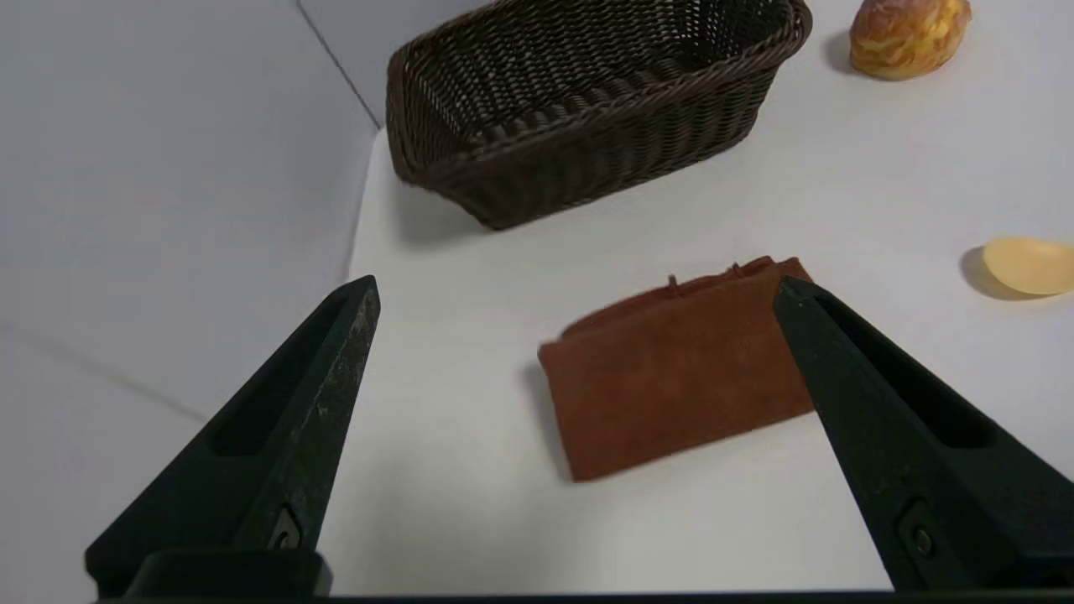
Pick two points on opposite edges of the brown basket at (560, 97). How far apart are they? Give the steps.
True size ≈ 27.4 cm
Edges: (387, 114), (756, 114)
Apparent size = 756 - 387 = 369 px
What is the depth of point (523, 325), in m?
0.401
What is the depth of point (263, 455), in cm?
7.2
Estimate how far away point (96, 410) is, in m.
0.278
